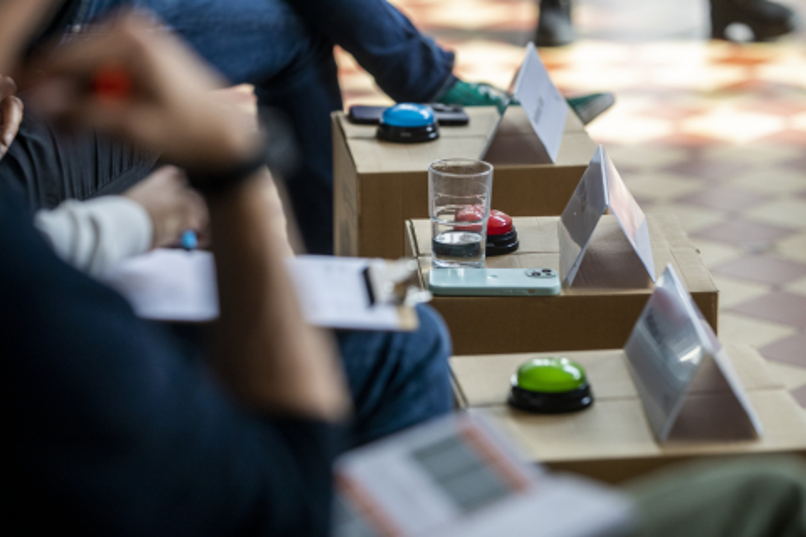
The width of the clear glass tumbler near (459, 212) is 0.07 meters.
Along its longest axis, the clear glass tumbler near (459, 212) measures 0.13 meters.
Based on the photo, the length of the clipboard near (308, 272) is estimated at 0.31 meters.
